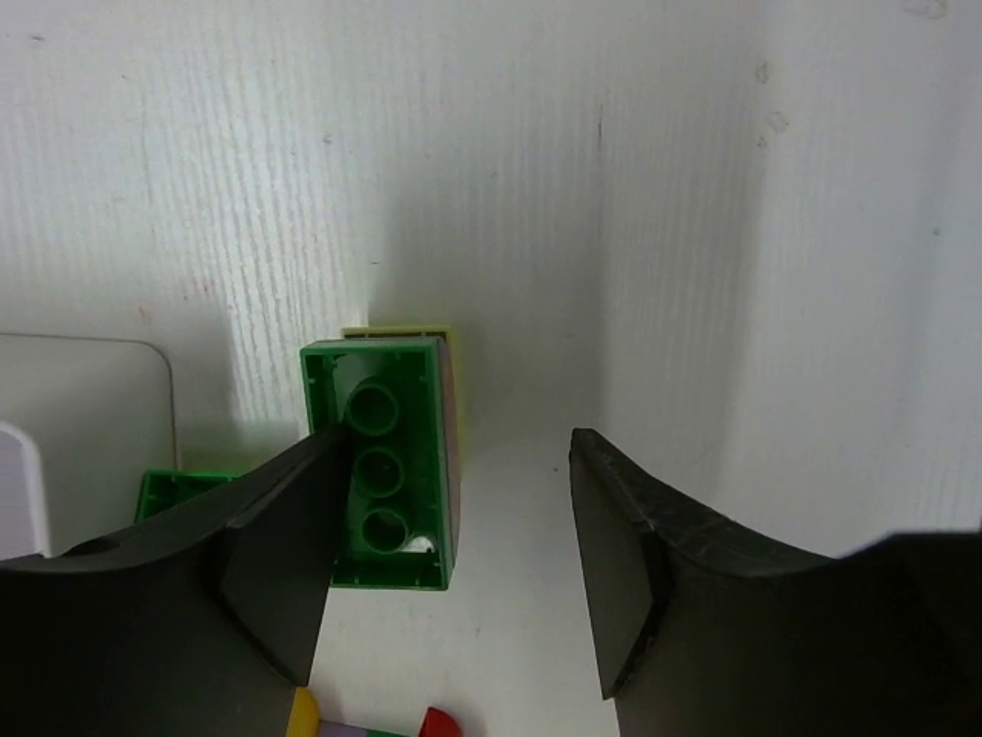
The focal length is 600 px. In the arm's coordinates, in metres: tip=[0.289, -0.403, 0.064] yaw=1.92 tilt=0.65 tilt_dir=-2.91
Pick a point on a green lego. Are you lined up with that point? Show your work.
Green lego: at (387, 387)
Where the gripper would land if it went straight down: (457, 442)
Gap right in the image ≈ -0.016 m
Gap up in the image ≈ 0.017 m
Image right, in the arm's axes = (cos(yaw), sin(yaw)) = (cos(1.92), sin(1.92)) = (-0.342, 0.940)
Image up, in the arm's axes = (-sin(yaw), cos(yaw)) = (-0.940, -0.342)
Move = gap right × image right + gap up × image up = -0.016 × (-0.342, 0.940) + 0.017 × (-0.940, -0.342) = (-0.011, -0.021) m
Goal = tip + move = (0.289, -0.403) + (-0.011, -0.021) = (0.278, -0.424) m
Length of the move = √((-0.011)² + (-0.021)²) = 0.024 m
Lined up (within 0.02 m)? 0.024 ≥ 0.02, so no
